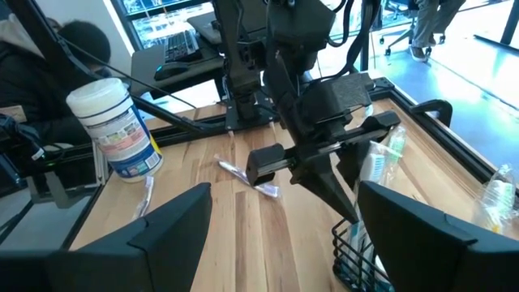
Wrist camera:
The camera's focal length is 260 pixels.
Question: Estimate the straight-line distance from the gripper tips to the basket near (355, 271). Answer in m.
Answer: 0.258 meters

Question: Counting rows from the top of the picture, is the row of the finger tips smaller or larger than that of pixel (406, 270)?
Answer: smaller

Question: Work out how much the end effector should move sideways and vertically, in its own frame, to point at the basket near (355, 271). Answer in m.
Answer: 0.096 meters to the right, 0.192 meters down

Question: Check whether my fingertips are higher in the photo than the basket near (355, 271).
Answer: yes

